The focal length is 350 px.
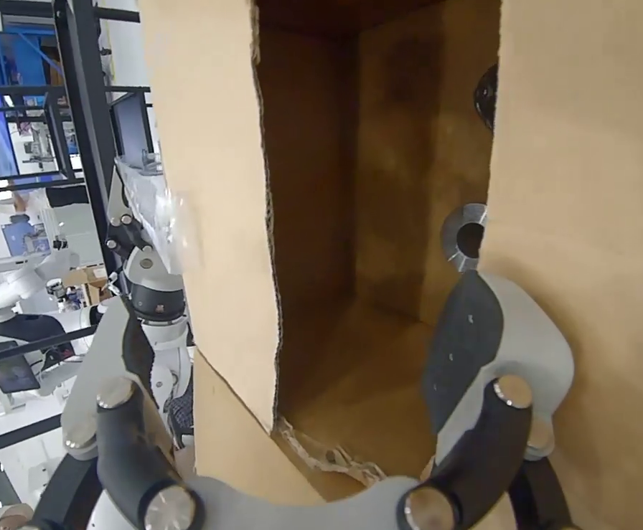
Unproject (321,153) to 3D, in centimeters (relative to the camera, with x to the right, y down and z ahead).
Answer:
(-0.1, -10.5, 33.2)

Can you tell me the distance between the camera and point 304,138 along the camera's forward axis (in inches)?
12.48

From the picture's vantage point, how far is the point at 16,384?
1208mm

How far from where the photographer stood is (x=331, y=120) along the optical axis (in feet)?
1.081

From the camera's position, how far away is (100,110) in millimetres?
497

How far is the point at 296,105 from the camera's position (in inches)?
11.95

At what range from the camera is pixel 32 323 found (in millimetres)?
1234

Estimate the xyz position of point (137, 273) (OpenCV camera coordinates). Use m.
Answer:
(-0.183, 0.011, 0.337)

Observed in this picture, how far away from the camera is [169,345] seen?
387 mm

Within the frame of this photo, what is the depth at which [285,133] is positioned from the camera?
0.304 meters

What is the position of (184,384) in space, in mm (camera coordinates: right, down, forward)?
(-169, 149, 419)

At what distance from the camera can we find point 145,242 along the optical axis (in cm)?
32.7
